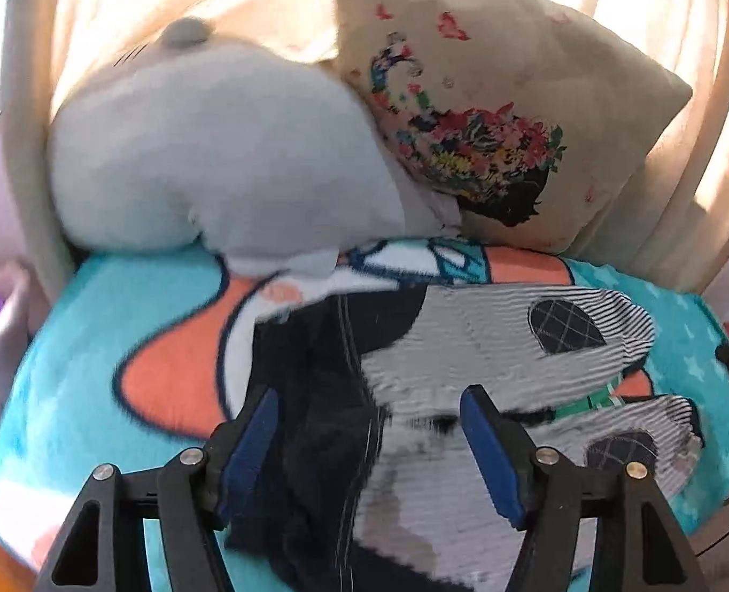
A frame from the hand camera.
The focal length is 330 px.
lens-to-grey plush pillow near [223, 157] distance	216 mm
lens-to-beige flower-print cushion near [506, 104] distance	218 mm
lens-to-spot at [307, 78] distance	222 mm
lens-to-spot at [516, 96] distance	210 mm
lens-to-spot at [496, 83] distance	206 mm
